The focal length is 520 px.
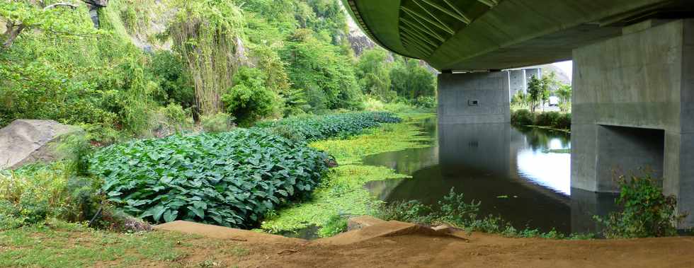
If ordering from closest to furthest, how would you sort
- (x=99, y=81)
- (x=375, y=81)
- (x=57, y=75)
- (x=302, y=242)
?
(x=302, y=242), (x=57, y=75), (x=99, y=81), (x=375, y=81)

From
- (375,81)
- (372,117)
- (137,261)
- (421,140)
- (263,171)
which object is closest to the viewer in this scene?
(137,261)

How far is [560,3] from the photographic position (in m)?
9.09

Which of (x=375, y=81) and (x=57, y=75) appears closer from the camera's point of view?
(x=57, y=75)

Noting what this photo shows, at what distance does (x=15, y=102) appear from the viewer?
46.4ft

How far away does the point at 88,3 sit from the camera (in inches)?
893

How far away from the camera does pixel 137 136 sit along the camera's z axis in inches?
723

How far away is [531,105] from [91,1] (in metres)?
31.6

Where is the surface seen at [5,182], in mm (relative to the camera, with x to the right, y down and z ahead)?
(-4692, 671, 7145)

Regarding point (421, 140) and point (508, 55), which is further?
point (421, 140)

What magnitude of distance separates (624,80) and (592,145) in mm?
1817

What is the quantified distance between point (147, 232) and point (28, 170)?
16.2 feet

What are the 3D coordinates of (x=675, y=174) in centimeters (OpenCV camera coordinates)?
(506, 62, 802)

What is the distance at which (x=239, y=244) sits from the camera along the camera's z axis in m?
5.60

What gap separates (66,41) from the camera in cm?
1806

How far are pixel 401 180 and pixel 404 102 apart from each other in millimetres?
56723

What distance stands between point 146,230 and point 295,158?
248 inches

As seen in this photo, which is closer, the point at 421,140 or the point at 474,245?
the point at 474,245

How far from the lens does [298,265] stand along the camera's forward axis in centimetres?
473

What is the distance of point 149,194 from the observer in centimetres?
817

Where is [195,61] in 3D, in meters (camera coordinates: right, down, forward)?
(-7.55, -3.59, 25.86)

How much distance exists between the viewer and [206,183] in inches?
350

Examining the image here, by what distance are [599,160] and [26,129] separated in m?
13.0
